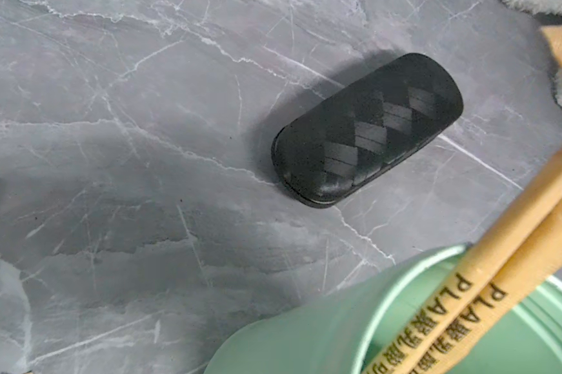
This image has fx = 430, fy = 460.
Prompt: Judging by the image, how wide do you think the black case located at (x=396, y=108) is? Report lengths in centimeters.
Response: about 5.7cm

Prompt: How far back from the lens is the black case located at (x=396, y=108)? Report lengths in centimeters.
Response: about 28.9cm

